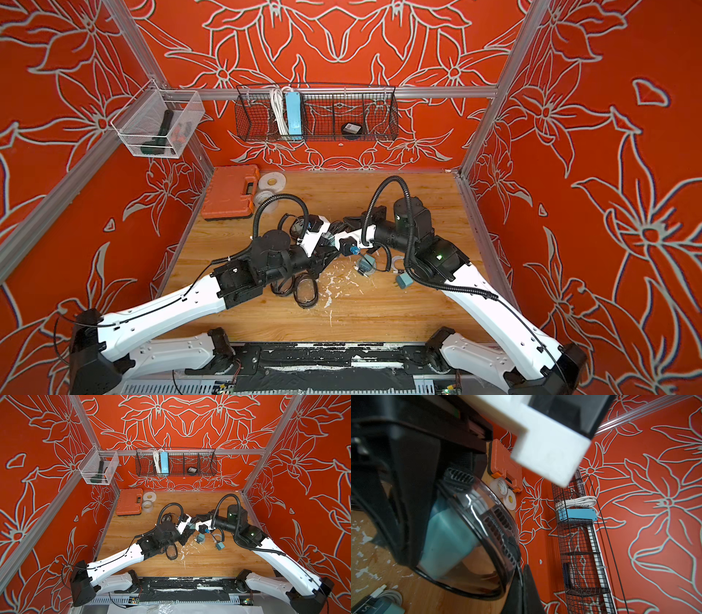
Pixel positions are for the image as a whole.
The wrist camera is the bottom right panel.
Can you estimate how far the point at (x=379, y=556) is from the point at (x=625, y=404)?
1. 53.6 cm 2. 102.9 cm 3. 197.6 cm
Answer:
2
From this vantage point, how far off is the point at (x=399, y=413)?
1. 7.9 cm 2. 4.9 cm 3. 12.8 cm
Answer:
2
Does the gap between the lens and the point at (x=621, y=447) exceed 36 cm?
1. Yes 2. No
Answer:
1
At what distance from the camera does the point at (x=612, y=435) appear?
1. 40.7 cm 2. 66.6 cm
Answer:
2
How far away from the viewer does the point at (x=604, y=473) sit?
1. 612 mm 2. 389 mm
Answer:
1
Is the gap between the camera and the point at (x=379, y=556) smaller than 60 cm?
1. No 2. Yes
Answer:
2
